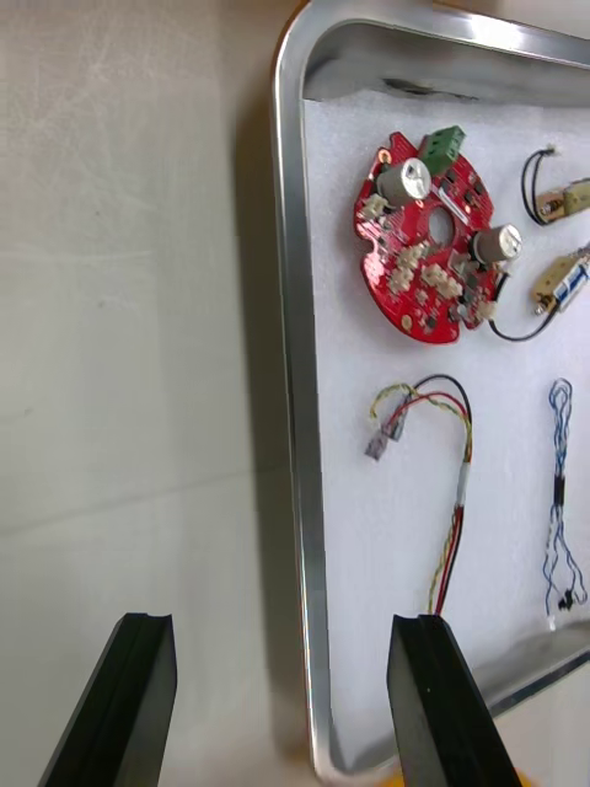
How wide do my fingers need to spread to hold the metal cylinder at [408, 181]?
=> It measures about 2.1 cm.
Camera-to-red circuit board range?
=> It's about 21.6 cm away.
